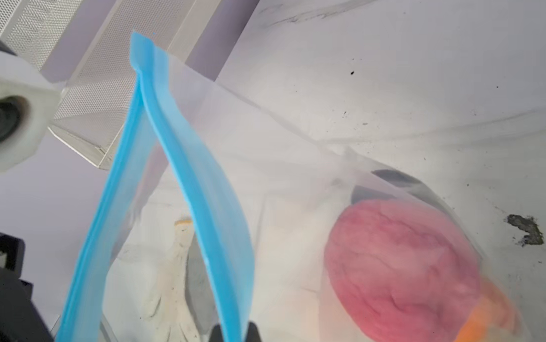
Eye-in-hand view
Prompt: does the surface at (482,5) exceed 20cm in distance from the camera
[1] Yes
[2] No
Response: [1]

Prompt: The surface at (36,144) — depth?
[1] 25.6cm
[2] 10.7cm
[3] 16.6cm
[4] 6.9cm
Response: [2]

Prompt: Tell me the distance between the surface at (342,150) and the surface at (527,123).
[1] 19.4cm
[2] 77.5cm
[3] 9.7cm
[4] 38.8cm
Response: [1]

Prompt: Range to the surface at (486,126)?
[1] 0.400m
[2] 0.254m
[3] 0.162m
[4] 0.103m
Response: [1]

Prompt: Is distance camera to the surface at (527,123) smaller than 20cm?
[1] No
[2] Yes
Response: [1]

